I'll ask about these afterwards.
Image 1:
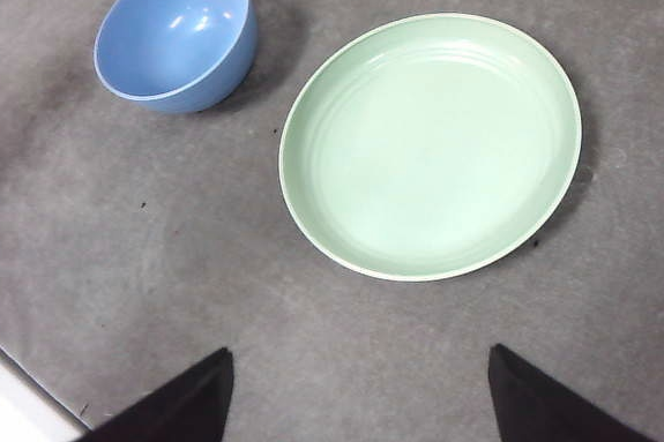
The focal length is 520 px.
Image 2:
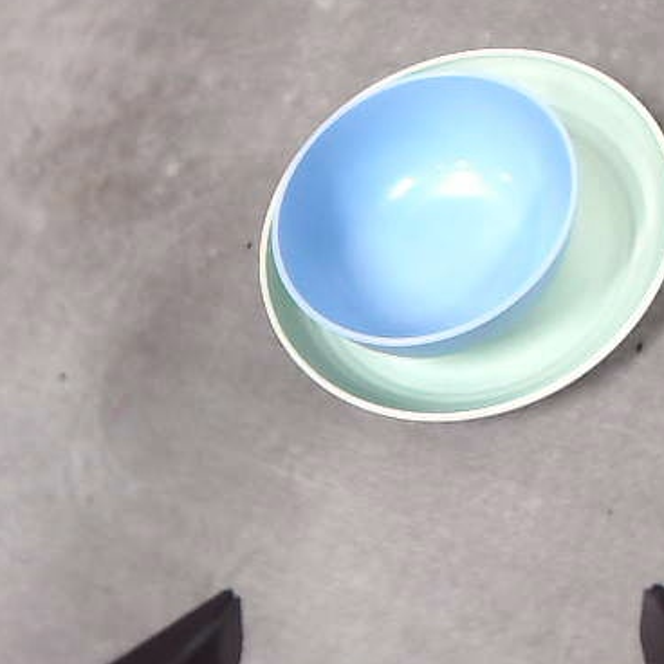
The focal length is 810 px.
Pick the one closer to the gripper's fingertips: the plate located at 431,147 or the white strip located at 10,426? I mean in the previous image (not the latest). plate
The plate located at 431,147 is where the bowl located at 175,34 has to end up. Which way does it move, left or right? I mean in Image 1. right
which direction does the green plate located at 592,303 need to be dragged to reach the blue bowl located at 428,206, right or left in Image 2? left
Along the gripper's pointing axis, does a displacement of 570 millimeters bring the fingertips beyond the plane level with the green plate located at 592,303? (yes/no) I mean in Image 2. yes
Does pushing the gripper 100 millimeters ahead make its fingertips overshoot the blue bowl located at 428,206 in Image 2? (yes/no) no
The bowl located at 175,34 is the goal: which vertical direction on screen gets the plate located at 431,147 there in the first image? up
